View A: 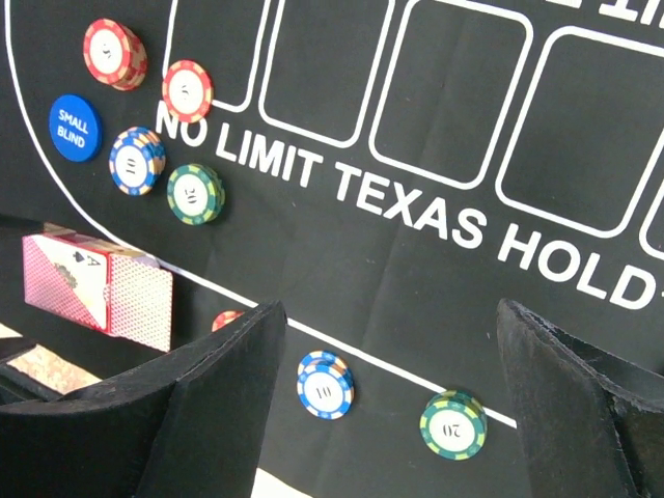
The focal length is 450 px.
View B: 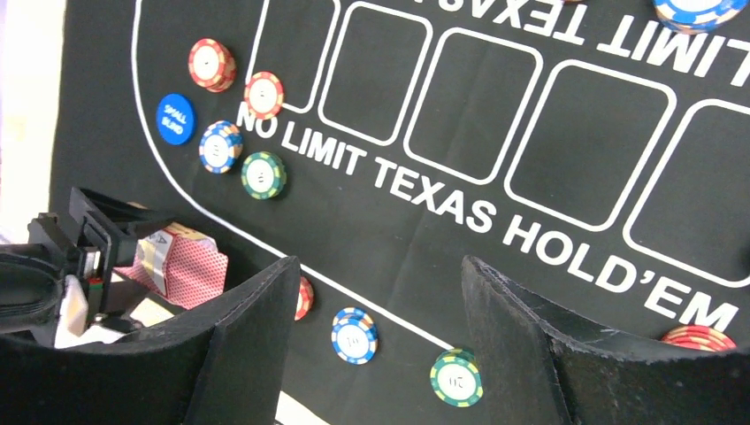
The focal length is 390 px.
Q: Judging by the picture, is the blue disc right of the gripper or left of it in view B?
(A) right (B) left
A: (B)
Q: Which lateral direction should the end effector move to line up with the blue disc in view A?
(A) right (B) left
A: (B)
